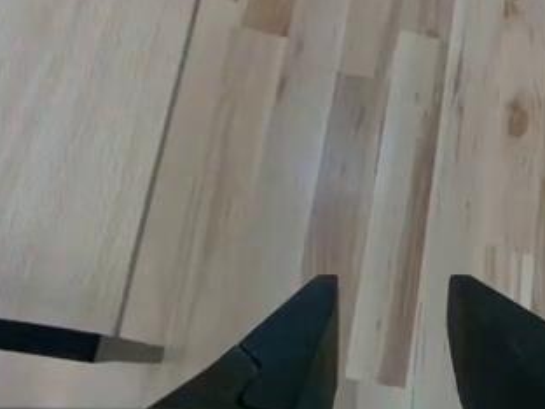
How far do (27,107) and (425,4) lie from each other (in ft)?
1.09

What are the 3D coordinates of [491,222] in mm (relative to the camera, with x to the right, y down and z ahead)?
(171, 14, 422)

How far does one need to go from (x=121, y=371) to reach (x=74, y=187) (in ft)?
0.56

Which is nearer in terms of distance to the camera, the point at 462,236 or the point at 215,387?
the point at 215,387

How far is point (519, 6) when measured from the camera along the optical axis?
47.2 centimetres

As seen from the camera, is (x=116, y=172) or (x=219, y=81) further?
(x=219, y=81)

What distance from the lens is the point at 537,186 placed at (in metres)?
0.43

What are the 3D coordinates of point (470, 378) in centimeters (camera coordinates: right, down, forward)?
(3.3, 2.9, 8.9)

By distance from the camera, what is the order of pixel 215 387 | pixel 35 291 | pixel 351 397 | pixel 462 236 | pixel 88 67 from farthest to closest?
1. pixel 462 236
2. pixel 351 397
3. pixel 88 67
4. pixel 35 291
5. pixel 215 387

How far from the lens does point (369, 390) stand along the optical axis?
0.39 meters

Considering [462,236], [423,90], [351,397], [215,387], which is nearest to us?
[215,387]

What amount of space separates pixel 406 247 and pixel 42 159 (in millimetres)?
254

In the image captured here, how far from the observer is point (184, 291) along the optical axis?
405 mm

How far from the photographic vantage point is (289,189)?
1.394 ft

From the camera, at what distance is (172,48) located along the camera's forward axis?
289 mm

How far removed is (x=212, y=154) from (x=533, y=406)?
377 mm

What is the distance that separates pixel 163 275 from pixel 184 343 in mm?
49

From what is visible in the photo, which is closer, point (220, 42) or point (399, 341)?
point (399, 341)

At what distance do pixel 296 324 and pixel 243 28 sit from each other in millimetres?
406

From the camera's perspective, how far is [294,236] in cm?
41.6

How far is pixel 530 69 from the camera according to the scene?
0.46 meters

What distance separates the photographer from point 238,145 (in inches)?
17.02

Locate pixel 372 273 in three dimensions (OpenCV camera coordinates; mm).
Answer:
(74, 51, 411)
